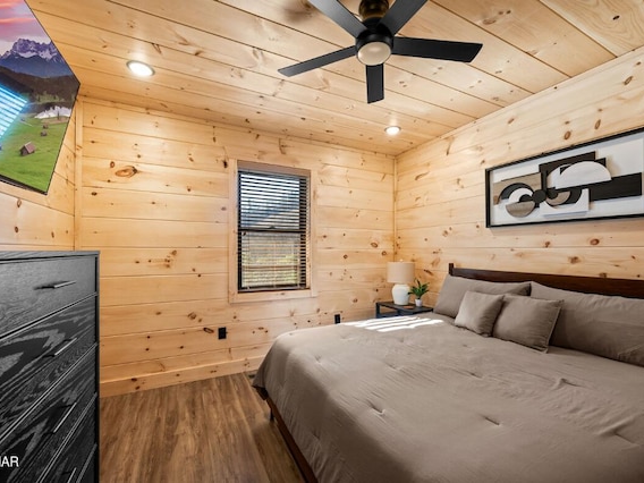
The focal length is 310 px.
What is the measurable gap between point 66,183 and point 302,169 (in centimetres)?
208

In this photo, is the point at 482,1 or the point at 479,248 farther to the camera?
the point at 479,248

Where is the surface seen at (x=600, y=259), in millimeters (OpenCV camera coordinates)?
(1970, 125, 2112)

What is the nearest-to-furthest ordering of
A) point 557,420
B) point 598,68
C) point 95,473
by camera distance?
point 557,420
point 95,473
point 598,68

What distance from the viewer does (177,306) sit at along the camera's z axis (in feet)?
9.52

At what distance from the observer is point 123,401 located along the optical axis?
2.55m

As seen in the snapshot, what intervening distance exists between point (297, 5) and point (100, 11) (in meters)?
1.06

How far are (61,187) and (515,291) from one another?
3.49m

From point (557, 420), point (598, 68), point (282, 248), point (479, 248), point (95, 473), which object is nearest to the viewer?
point (557, 420)

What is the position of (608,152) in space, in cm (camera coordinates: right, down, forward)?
(197, -61, 205)

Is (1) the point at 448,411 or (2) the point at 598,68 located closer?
(1) the point at 448,411

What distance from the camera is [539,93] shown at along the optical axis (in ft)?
8.09

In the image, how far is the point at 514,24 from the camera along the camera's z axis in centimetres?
172

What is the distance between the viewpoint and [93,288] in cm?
146

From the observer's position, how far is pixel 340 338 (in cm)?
207

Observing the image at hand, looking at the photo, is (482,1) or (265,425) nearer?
(482,1)

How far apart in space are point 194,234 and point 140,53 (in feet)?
4.89

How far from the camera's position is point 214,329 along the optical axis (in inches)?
120

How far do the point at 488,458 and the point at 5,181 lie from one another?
2155 mm

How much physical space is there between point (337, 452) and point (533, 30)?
7.99ft

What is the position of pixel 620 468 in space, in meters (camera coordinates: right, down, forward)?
(0.86, 0.65, 0.85)

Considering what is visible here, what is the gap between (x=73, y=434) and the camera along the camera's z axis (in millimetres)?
1222

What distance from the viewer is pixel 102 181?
8.79 feet
